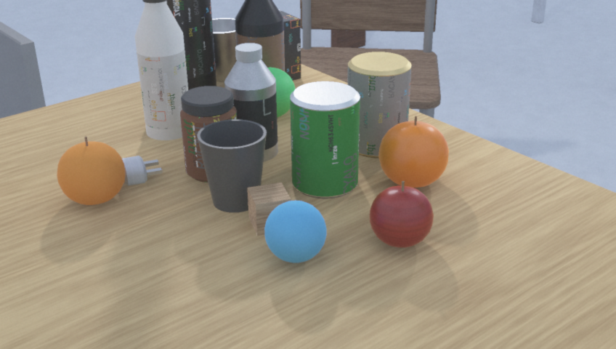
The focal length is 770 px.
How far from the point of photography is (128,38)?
13.217ft

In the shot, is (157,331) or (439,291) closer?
(157,331)

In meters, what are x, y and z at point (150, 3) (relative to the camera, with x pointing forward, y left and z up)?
(0.904, 0.186, 0.201)

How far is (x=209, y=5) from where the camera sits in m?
1.03

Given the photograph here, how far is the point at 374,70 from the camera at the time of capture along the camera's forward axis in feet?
2.85

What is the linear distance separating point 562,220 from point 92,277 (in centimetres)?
47.0

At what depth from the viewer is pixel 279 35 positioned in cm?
103.0

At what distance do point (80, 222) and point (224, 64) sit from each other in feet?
1.35

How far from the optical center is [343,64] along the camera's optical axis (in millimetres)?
2312

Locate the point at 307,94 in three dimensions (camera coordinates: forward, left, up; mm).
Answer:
(809, 0, 85)

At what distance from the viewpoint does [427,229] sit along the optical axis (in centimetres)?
72.8

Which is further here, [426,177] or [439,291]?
[426,177]

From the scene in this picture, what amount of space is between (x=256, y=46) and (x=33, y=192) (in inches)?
11.74

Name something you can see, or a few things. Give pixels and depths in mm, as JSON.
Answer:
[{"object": "ball", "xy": [295, 231], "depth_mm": 692}, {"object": "can", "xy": [379, 96], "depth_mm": 877}]

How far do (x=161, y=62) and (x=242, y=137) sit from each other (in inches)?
6.66

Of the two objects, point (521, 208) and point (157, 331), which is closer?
point (157, 331)

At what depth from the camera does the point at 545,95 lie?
3280mm

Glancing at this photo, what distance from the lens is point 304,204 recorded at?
0.71 metres
